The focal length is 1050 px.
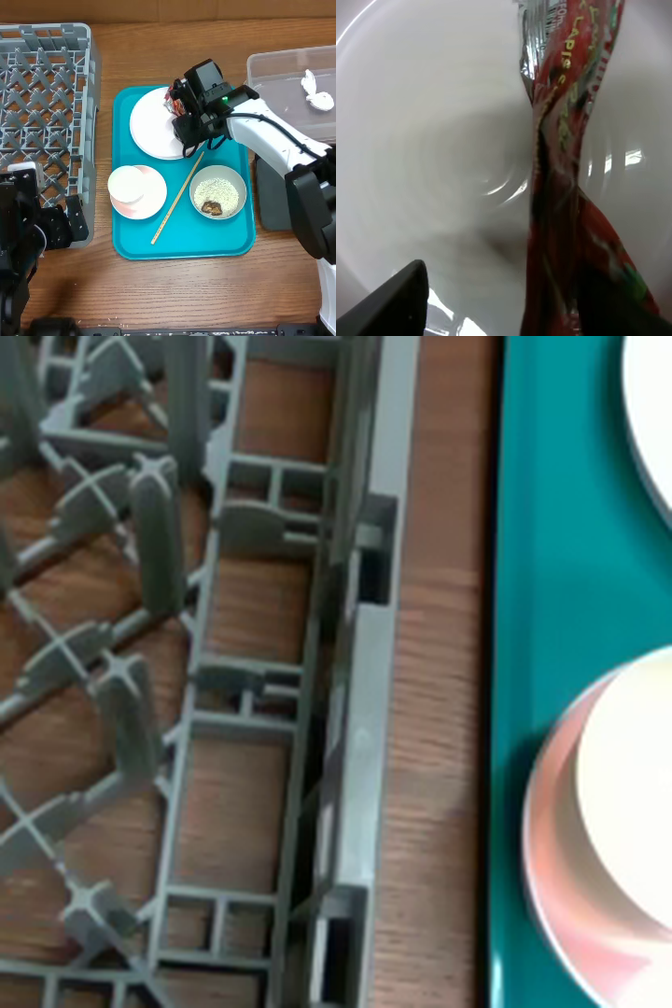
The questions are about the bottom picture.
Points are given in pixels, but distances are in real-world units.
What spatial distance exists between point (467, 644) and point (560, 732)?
73mm

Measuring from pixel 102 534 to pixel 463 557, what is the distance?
0.122 meters

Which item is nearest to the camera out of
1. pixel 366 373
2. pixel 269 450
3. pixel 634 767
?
pixel 634 767

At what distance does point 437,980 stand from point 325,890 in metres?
0.106

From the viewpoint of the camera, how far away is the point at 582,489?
37.8 cm

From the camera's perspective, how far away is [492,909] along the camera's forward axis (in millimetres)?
313

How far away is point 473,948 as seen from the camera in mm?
320

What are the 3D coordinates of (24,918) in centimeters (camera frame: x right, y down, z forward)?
(-9.0, 7.2, 30.4)

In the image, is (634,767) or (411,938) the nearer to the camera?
(634,767)

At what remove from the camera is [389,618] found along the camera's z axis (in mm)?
243

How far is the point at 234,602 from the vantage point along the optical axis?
0.344 meters

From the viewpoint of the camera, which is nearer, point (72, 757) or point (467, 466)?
point (72, 757)

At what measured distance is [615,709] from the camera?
0.256m

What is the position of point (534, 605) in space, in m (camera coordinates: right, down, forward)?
(0.068, -0.022, 0.359)

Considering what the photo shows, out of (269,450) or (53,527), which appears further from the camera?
(269,450)

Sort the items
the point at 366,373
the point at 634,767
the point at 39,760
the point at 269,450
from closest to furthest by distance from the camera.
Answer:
the point at 634,767
the point at 366,373
the point at 39,760
the point at 269,450

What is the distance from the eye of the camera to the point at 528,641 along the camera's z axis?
352mm

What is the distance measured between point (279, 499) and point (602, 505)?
11.8cm

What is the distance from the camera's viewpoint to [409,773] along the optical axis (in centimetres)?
33.7

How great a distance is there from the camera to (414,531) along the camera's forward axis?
366mm

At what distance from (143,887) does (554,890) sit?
0.120m

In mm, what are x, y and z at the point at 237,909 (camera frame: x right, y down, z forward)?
(-29, 70, 306)
